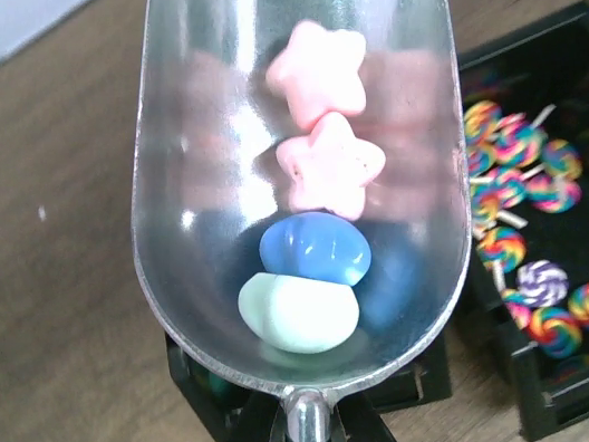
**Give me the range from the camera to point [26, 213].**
about 34.0 centimetres

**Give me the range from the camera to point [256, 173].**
about 10.8 centimetres

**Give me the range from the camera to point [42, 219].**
about 33.5 centimetres

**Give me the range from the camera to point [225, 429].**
about 20.5 centimetres

